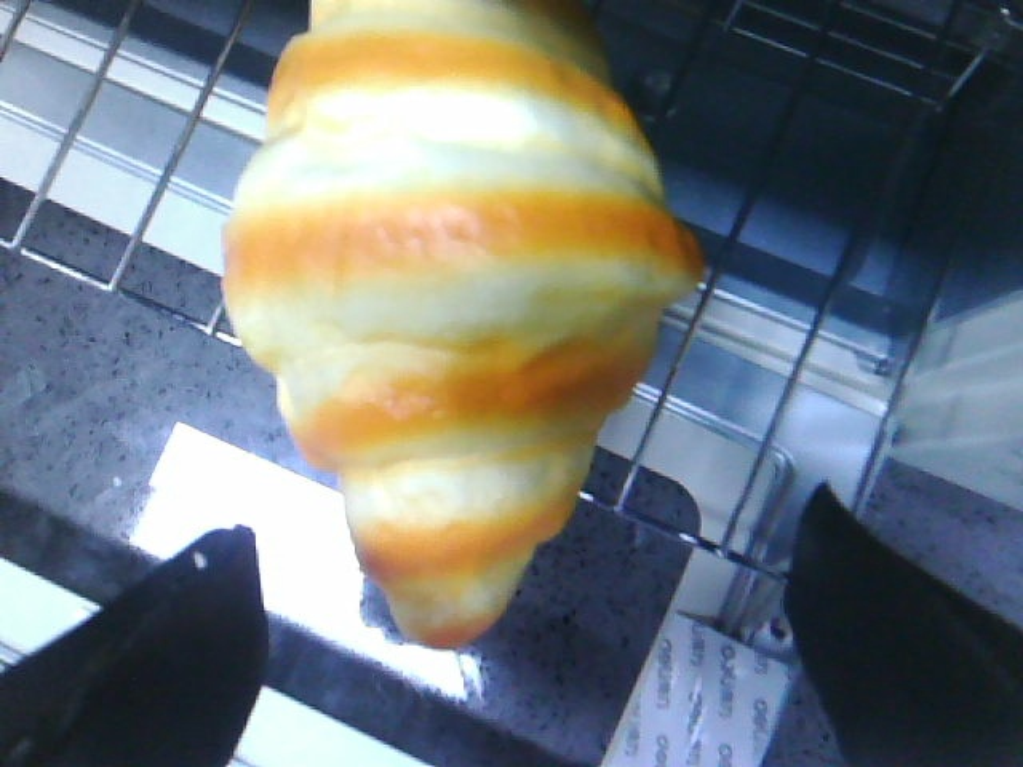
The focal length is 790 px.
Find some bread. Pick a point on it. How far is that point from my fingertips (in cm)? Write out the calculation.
Where the fingertips would meet: at (526, 580), depth ≈ 11.7 cm
Bread: at (456, 304), depth ≈ 11.7 cm
Forward = object depth - fingertip depth = 11.7 - 11.7 = 0.0 cm
Right of the fingertips ≈ -1.0 cm
Down from the fingertips ≈ -4.1 cm
Straight-line distance = √(forward² + right² + down²) = √(0.0² + (-1.0)² + (-4.1)²) = 4.2 cm
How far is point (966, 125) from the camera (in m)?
0.213
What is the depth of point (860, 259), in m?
0.214
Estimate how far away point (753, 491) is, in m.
0.196
